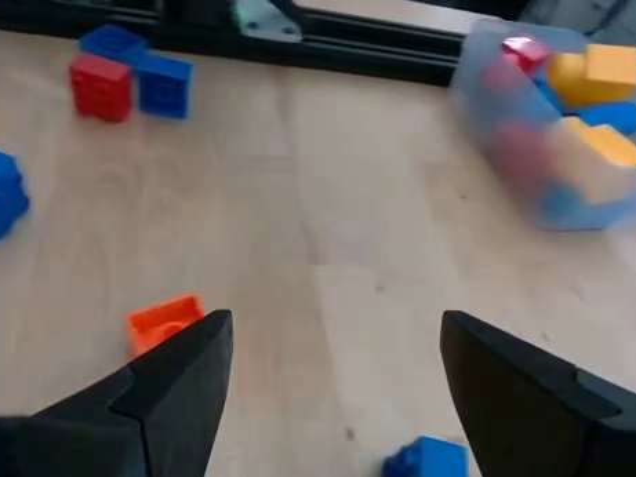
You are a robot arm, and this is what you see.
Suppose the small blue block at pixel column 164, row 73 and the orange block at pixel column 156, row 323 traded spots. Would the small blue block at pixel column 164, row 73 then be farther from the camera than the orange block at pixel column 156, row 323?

No

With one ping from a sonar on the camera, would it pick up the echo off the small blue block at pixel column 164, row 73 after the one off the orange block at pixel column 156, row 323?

Yes

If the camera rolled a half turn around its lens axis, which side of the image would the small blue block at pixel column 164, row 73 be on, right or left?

Right

